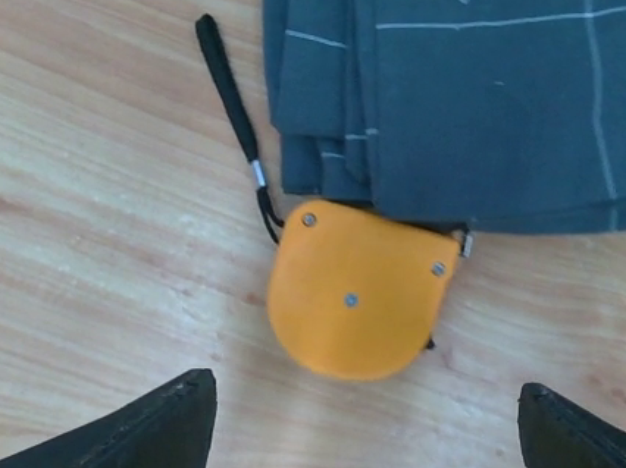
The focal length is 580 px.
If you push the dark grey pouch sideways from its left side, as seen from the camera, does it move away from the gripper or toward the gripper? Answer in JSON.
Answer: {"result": "away from the gripper"}
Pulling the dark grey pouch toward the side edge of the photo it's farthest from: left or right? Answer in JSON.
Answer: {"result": "left"}
